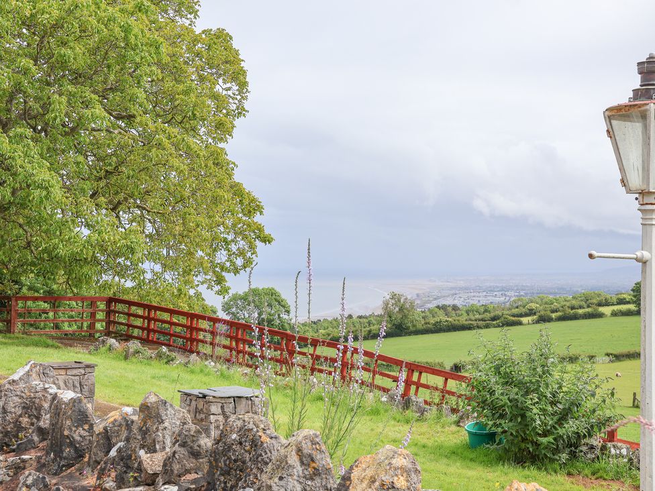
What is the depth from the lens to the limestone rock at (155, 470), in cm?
464.1
